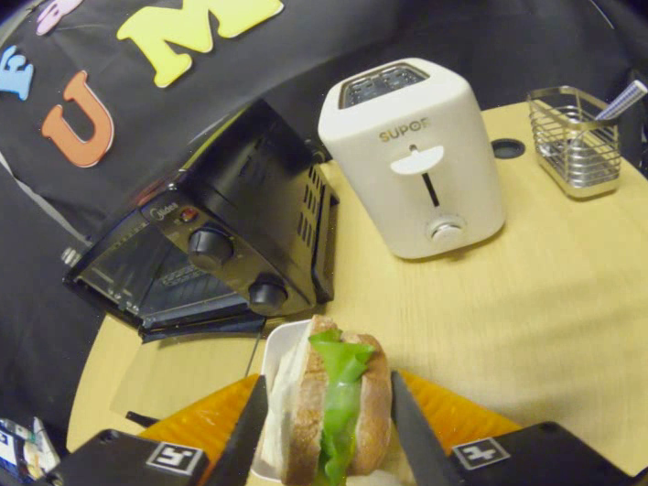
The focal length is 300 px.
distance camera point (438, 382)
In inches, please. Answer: 7.6 in
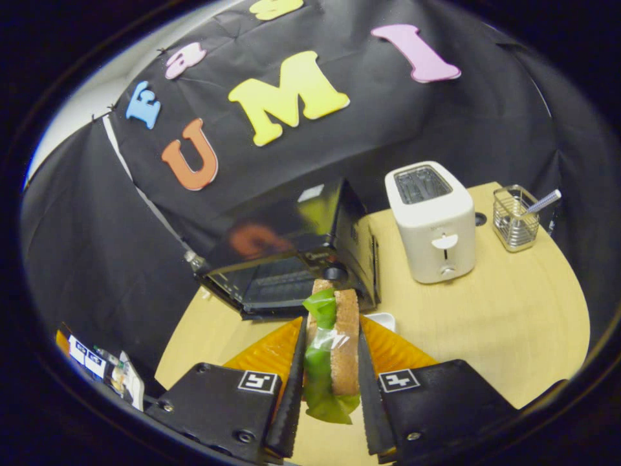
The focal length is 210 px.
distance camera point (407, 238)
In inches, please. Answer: 11.7 in
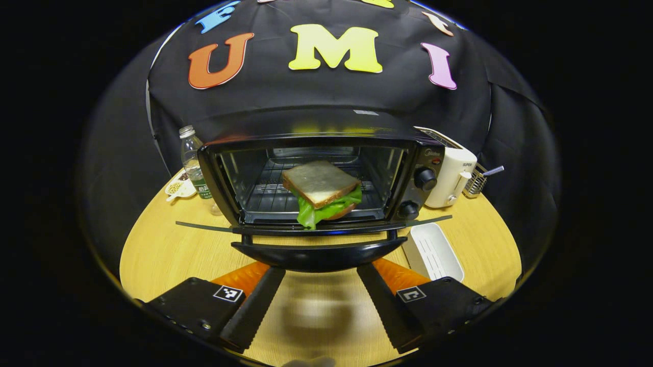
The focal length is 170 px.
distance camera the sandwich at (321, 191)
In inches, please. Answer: 9.2 in
